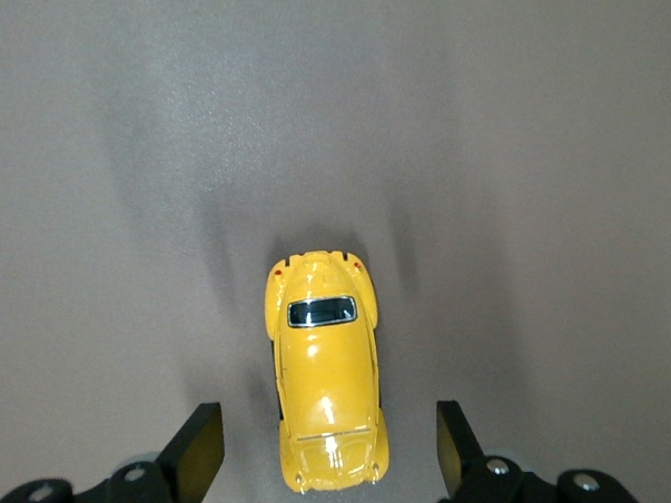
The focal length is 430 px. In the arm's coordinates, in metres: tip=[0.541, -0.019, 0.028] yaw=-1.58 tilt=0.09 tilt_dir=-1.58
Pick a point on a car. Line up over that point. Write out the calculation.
Car: pixel (319, 296)
Going straight down, the gripper lands at: (329, 401)
Offset right in the picture ≈ -0.002 m
Offset up in the picture ≈ 0.042 m
Picture right, in the arm's axes = (cos(yaw), sin(yaw)) = (cos(-1.58), sin(-1.58)) = (-0.009, -1.000)
Picture up, in the arm's axes = (-sin(yaw), cos(yaw)) = (1.000, -0.009)
Move = offset right × picture right + offset up × picture up = -0.002 × (-0.009, -1.000) + 0.042 × (1.000, -0.009) = (0.042, 0.002) m
Target = tip + move = (0.541, -0.019) + (0.042, 0.002) = (0.583, -0.017) m
Distance to move = √(0.042² + 0.002²) = 0.042 m
Already lined up (within 0.02 m)? 0.042 ≥ 0.02, so no
